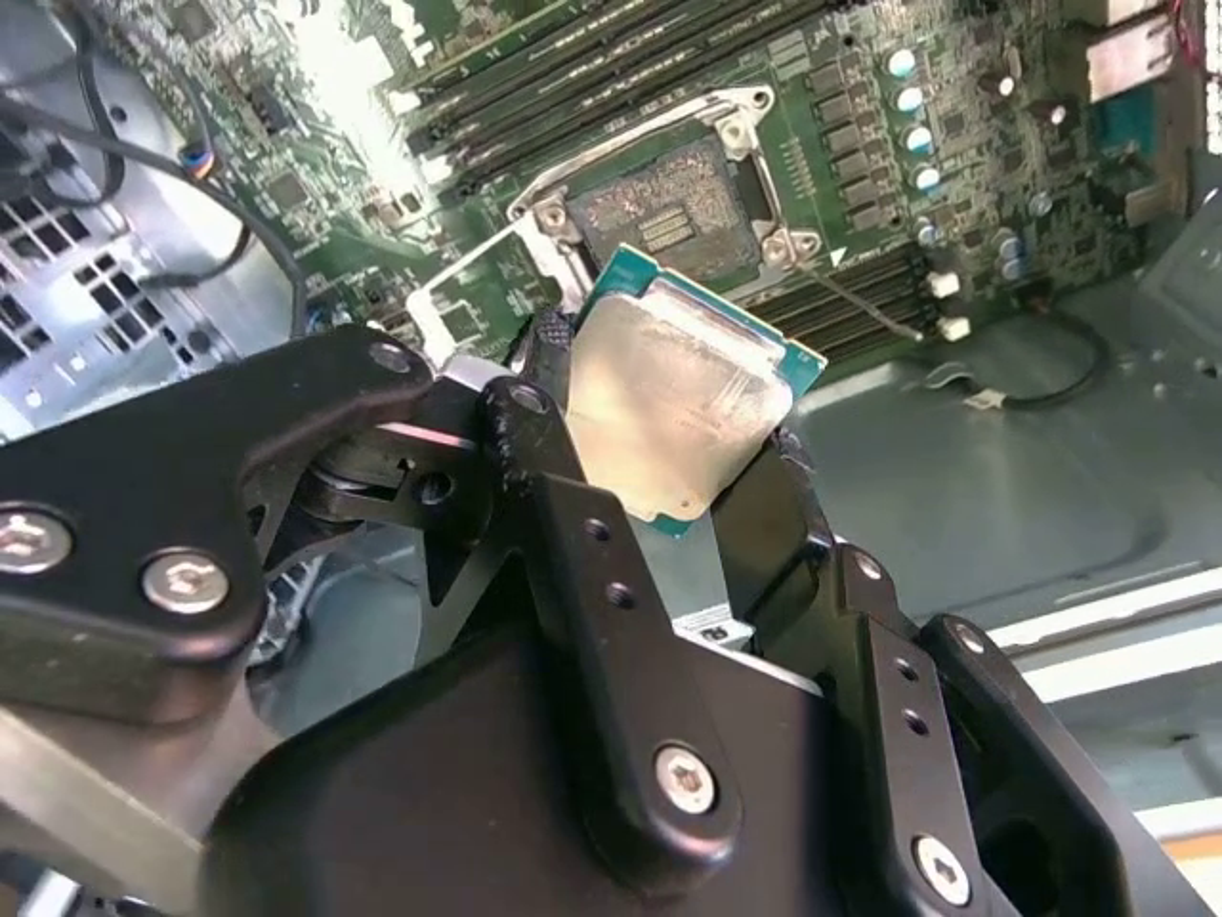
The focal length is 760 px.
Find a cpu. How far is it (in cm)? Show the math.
Location: (678, 411)
Endpoints: (571, 344), (757, 453)
Size in pixels = √((757 − 571)² + (453 − 344)²) = 216 px
Real size ≈ 4.2 cm
Distance from the camera = focal length × real size / size in pixels = 760 × 4.2 / 216 = 14.8 cm
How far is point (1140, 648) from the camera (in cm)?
18.6
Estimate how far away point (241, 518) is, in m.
0.069
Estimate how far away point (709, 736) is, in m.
0.067
